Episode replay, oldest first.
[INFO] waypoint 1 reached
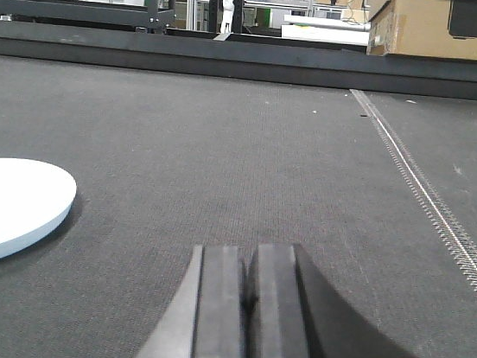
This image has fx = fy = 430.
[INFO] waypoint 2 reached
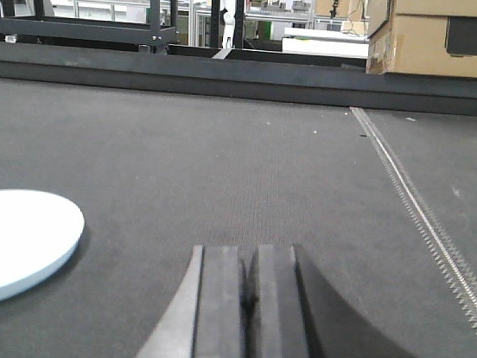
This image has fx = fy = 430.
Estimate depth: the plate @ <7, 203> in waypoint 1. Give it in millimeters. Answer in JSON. {"estimate_mm": 408}
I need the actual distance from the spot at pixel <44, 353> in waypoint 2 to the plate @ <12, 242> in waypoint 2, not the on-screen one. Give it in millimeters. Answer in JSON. {"estimate_mm": 146}
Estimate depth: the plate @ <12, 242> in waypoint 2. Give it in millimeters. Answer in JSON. {"estimate_mm": 417}
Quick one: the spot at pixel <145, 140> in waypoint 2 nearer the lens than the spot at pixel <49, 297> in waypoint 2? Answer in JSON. {"estimate": false}
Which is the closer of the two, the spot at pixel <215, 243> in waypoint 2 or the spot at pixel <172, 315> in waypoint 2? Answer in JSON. {"estimate": "spot at pixel <172, 315> in waypoint 2"}
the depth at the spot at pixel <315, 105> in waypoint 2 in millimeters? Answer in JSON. {"estimate_mm": 967}
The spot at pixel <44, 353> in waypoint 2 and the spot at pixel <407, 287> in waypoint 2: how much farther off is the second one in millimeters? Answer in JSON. {"estimate_mm": 87}
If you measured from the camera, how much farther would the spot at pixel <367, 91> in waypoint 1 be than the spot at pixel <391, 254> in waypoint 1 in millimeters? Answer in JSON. {"estimate_mm": 549}
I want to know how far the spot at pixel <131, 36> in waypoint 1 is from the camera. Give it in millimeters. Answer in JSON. {"estimate_mm": 961}
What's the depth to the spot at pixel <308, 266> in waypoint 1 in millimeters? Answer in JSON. {"estimate_mm": 108}
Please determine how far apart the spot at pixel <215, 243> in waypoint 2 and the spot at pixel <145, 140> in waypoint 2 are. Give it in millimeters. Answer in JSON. {"estimate_mm": 324}
